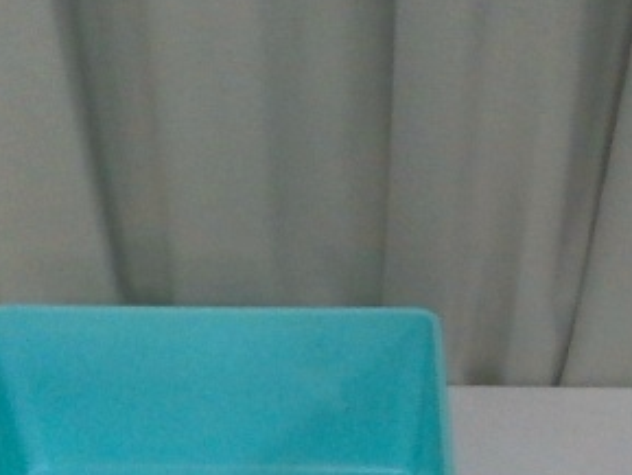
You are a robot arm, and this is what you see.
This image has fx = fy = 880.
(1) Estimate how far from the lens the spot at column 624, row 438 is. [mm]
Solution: about 512mm
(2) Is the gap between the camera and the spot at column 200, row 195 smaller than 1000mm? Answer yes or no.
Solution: yes
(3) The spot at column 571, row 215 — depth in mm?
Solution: about 500mm
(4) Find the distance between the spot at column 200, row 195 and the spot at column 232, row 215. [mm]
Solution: about 21mm
